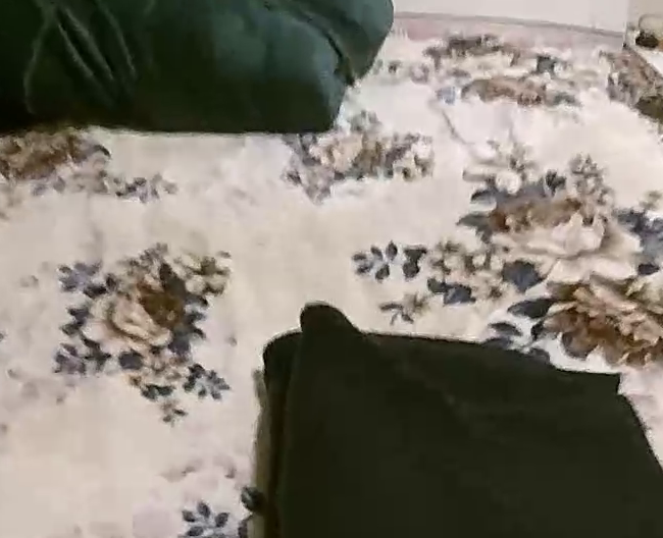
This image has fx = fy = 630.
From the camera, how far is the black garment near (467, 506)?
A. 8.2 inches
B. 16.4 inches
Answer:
B. 16.4 inches
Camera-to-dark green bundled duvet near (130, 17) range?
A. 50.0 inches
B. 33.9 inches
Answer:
B. 33.9 inches
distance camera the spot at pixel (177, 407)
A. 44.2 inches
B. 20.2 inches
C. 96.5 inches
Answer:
B. 20.2 inches
